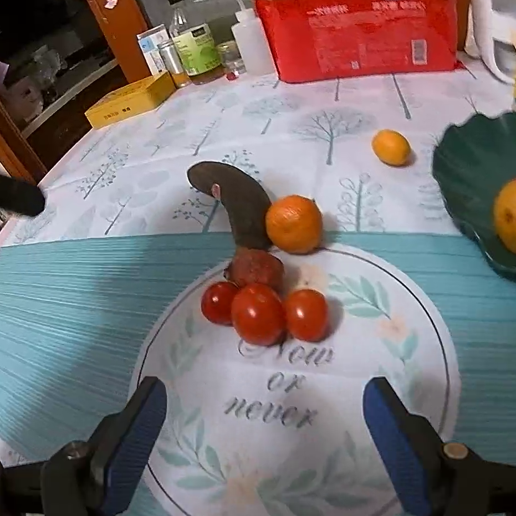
Is the right half of the image free of the small yellow citrus at [391, 148]?

no

If the camera pans steadily, which direction, left or right, keeps the small yellow citrus at [391, 148] in view the longest?

right

